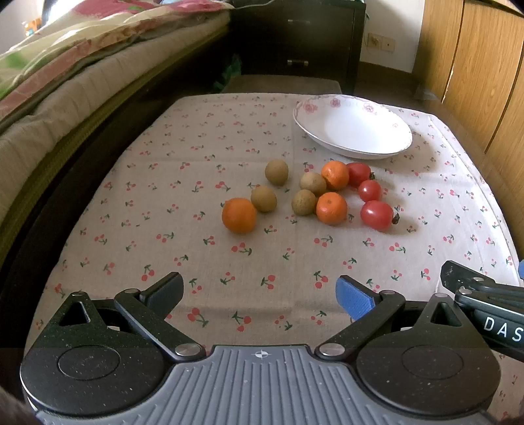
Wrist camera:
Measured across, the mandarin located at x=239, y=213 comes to 3.3 cm.
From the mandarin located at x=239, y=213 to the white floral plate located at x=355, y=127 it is 26.7 cm.
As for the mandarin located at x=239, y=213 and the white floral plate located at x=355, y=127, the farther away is the white floral plate.
